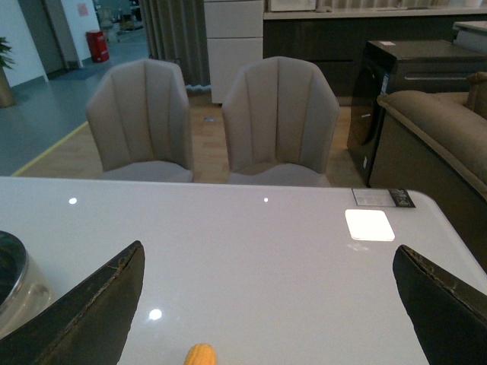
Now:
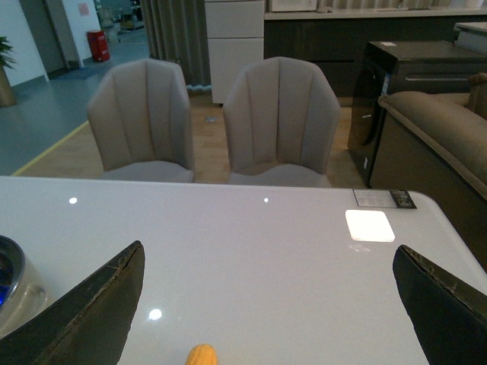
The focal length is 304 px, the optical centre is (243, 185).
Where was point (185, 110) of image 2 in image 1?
[184, 110]
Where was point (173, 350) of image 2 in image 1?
[173, 349]
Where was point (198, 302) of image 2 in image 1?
[197, 301]
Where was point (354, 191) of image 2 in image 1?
[353, 190]
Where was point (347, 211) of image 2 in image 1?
[347, 211]
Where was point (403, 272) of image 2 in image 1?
on the gripper
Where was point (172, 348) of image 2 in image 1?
[172, 348]
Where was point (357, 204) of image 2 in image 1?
[356, 204]
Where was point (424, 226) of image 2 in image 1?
[424, 226]
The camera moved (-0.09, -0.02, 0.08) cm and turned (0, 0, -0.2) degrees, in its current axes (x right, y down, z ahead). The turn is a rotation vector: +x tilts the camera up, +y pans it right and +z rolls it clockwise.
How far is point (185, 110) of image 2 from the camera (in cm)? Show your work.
In image 1: (184, 110)
Lens distortion: small
Corrected for the turn = (184, 110) rotated by (0, 0, 0.2) degrees = (184, 110)
Disparity in x = 184 − 185 = -1 px, too small to triangulate
Depth by eye ≈ 116.9 cm
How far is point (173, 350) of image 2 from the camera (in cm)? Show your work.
In image 1: (173, 349)
Lens distortion: small
Corrected for the turn = (173, 349) rotated by (0, 0, 0.2) degrees = (172, 349)
Disparity in x = 172 − 173 = -1 px, too small to triangulate
Depth by eye ≈ 43.1 cm
